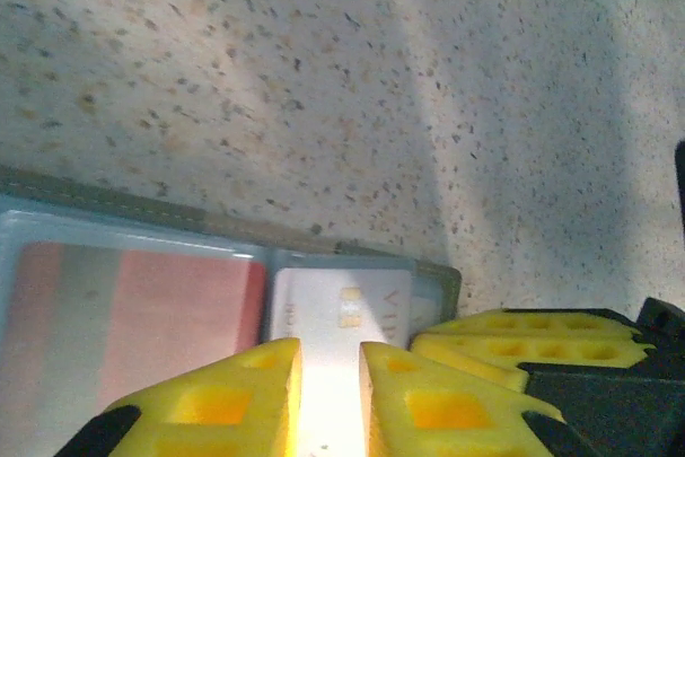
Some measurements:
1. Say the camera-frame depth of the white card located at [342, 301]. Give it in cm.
12.3 centimetres
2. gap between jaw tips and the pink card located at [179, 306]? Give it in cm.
3.8 centimetres
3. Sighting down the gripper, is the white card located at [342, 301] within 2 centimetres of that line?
yes
